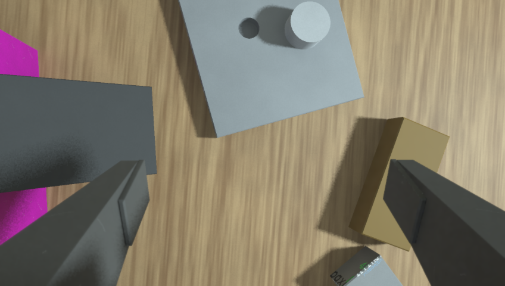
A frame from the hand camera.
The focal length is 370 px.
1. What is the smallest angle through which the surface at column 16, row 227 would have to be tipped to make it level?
90 deg.
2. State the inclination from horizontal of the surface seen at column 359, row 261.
90 deg.
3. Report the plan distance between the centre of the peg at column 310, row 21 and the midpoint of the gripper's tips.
9.9 cm.
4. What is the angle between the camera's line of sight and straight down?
8 deg.
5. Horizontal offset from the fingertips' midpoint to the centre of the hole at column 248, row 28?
8.9 cm.
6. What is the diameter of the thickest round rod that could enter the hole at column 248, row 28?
1.4 cm.
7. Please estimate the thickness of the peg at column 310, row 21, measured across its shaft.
2.6 cm.
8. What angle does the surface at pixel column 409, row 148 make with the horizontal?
0 deg.
